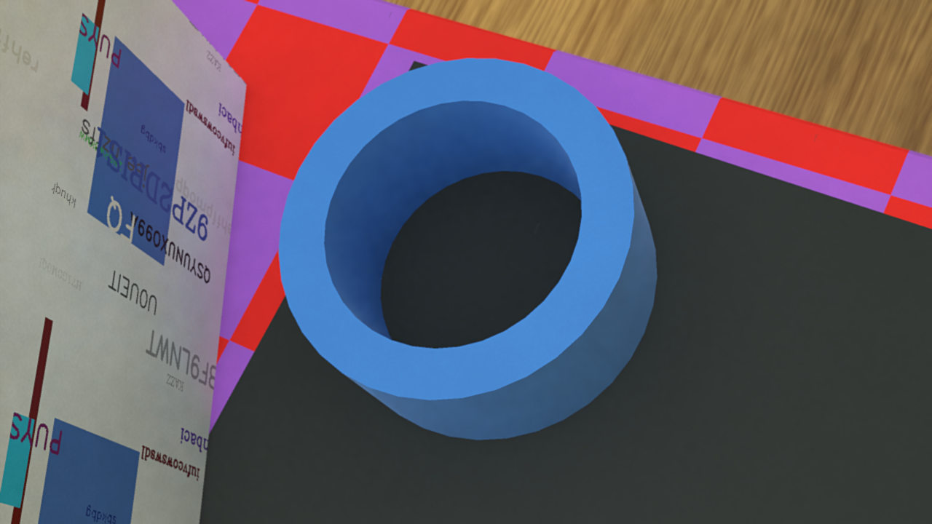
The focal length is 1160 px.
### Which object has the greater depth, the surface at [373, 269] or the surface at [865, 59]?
surface at [865, 59]

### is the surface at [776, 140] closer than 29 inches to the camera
yes

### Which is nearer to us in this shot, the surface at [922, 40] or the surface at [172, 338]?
surface at [172, 338]

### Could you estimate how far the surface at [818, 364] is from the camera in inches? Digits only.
13.0

